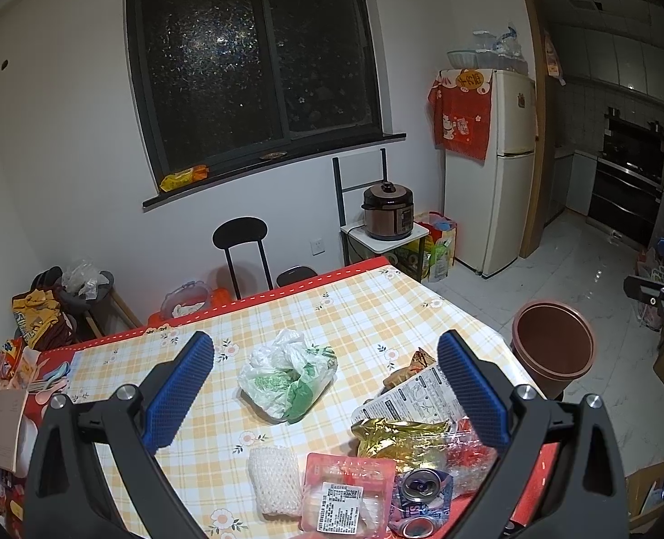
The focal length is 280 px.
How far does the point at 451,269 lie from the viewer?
6.217 feet

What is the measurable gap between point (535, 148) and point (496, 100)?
22.15 inches

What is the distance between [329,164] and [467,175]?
2.897 feet

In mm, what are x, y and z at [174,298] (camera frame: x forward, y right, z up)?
(1334, -843, -164)

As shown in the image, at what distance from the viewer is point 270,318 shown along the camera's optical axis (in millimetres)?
671

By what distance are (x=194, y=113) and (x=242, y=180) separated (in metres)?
0.451

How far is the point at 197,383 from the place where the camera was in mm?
95

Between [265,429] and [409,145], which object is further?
[409,145]

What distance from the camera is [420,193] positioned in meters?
1.914

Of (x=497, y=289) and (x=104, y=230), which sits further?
(x=497, y=289)

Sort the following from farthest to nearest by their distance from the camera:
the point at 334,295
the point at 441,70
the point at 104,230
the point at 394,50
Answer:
the point at 441,70 → the point at 394,50 → the point at 104,230 → the point at 334,295

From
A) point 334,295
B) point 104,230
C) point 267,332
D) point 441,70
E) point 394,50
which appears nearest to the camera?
point 267,332

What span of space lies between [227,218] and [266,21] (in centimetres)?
112.4

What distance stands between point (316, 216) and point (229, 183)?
551 millimetres

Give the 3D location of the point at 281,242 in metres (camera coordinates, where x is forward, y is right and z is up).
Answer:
(1.594, -0.290, 0.157)

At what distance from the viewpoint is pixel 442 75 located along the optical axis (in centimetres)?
134.4

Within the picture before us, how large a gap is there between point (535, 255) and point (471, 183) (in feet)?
3.129

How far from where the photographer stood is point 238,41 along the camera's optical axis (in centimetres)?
103.3

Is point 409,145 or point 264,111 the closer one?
point 264,111

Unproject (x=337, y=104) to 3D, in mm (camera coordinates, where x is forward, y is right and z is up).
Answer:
(1501, 40, 1008)

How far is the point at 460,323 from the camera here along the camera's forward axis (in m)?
0.538

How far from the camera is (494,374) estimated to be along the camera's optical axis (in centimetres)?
7.8

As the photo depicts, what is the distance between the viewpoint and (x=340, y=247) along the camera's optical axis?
5.960 ft
